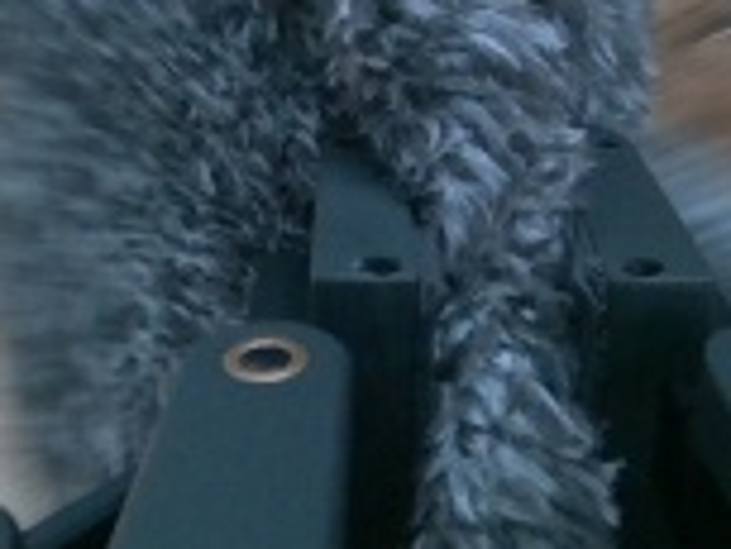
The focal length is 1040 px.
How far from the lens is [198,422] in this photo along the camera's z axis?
0.231 feet

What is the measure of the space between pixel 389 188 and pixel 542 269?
0.053ft

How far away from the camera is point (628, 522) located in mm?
88

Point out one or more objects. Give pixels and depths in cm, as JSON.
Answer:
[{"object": "grey fur", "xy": [346, 7], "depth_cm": 9.8}]

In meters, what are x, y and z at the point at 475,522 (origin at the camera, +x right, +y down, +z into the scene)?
(0.009, 0.020, 0.083)

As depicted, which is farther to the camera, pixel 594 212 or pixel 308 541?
pixel 594 212

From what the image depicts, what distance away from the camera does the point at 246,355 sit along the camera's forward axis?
78 millimetres

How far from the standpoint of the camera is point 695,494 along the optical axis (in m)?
0.081

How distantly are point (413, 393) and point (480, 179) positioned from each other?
2.1cm

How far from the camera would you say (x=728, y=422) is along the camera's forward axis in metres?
0.071

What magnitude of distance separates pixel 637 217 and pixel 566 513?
0.088 feet

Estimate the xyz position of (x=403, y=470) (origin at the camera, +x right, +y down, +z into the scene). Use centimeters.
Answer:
(0.3, 1.6, 8.6)

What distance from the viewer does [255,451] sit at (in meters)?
0.067

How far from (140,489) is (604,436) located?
0.040 metres

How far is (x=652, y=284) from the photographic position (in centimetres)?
8.3

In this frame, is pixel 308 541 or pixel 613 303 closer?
pixel 308 541

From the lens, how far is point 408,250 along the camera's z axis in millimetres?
87
